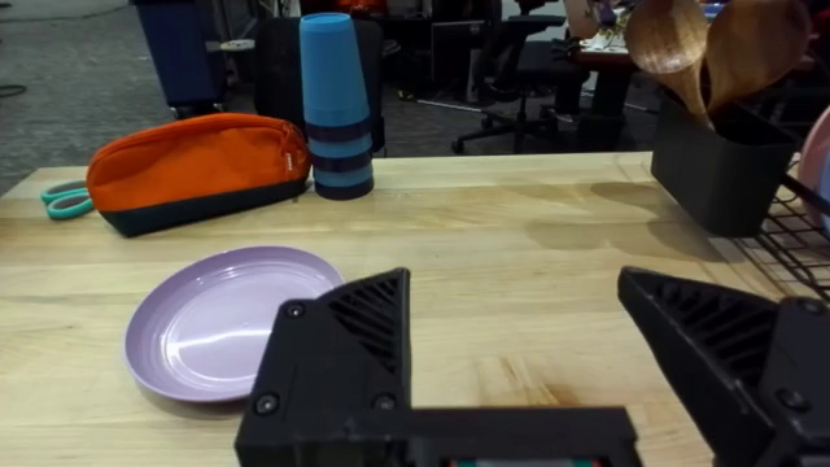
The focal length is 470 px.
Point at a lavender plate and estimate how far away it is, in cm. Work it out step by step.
Pixel: (200, 326)
Opposite edges: (157, 392), (280, 247)
Size in pixels = sqrt((280 - 157)**2 + (392 - 247)**2) = 190 px
Physical size ~ 16.9 cm
Distance = focal length * physical size / size in pixels = 470 * 16.9 / 190 = 41.8 cm
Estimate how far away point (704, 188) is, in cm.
44.1
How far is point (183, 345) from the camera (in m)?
0.386
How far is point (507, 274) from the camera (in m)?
0.461
